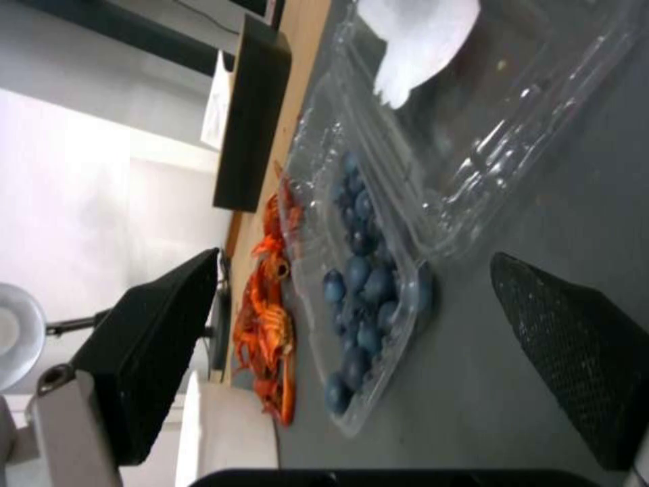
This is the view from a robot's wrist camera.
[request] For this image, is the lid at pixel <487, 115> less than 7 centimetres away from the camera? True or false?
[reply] false
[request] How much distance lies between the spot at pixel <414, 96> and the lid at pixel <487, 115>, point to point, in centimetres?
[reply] 6.3
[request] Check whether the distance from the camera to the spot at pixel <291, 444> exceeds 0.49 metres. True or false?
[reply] false
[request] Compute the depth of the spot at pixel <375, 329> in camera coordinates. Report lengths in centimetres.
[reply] 19.1
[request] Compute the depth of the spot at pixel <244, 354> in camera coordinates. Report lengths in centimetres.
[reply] 50.0
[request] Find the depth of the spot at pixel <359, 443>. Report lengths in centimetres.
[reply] 22.8
